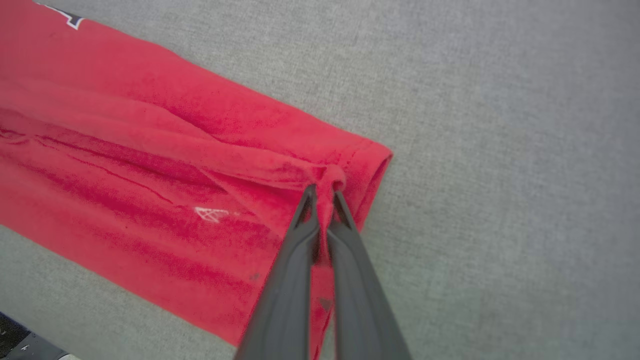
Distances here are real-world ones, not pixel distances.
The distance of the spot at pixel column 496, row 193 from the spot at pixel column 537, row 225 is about 2.8 cm.
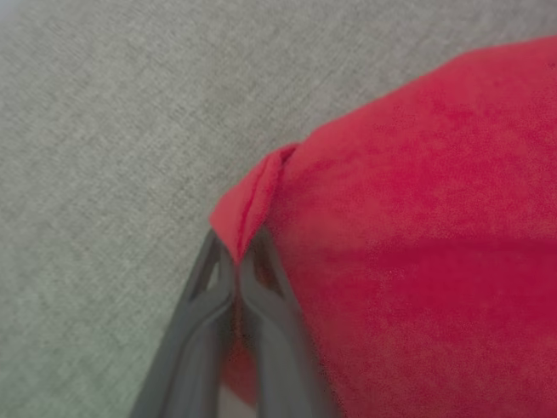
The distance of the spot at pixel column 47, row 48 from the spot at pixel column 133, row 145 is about 6.9 cm.
